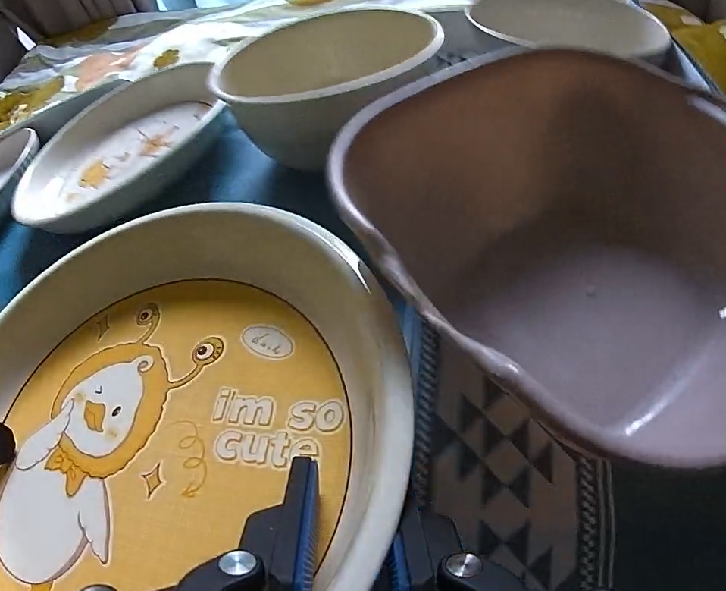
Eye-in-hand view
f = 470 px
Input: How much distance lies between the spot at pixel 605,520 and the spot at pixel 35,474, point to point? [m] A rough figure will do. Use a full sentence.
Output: A string stretched from the spot at pixel 605,520 to the spot at pixel 35,474 would measure 0.20 m.
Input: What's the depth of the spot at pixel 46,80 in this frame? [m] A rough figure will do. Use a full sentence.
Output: From the lens, the spot at pixel 46,80 is about 0.97 m away.
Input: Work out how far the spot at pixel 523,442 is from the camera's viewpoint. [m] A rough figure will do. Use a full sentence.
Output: The distance from the camera to the spot at pixel 523,442 is 0.13 m.
